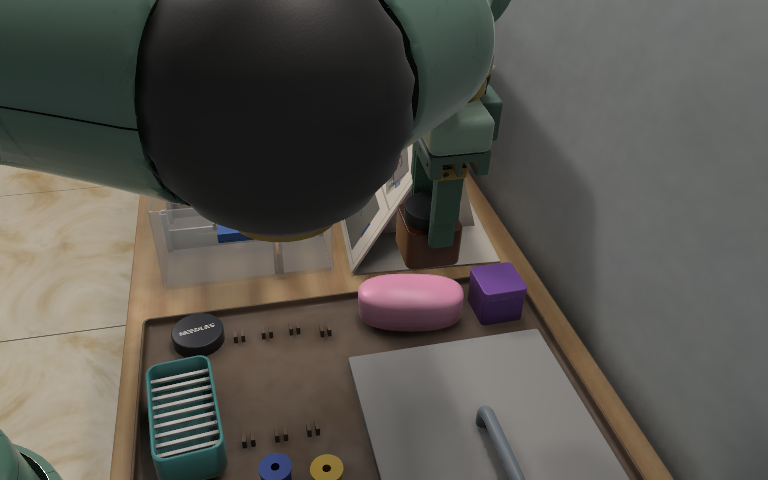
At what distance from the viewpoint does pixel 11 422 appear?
162.7 cm

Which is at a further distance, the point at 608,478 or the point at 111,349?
the point at 111,349

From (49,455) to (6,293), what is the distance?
0.669m

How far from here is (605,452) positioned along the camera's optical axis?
0.615m

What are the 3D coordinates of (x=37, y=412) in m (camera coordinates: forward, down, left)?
(1.654, 0.422, 0.848)

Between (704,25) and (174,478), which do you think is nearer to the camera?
(704,25)

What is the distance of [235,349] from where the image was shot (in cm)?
72.5

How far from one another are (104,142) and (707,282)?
48.4cm

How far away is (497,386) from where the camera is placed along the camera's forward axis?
67.7cm

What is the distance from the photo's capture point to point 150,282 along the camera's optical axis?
2.689 ft

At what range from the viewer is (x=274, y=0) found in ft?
0.605

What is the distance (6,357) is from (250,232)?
6.162 ft

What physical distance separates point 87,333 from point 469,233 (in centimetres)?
137.5

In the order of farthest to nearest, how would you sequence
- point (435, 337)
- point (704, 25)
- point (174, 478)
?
point (435, 337) → point (174, 478) → point (704, 25)

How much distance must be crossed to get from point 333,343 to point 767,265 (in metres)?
0.427

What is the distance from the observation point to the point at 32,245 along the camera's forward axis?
220.8 centimetres

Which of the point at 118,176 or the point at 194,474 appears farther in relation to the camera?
the point at 194,474

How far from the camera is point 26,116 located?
0.214 meters

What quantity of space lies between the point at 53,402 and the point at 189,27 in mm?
1743

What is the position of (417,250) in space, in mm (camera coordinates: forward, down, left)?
(587, 9, -29)

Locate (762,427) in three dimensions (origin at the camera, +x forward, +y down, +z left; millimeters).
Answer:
(500, 139, -280)

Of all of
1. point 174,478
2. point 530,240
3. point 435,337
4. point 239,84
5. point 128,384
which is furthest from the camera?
point 530,240

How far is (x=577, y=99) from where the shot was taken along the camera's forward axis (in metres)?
0.709
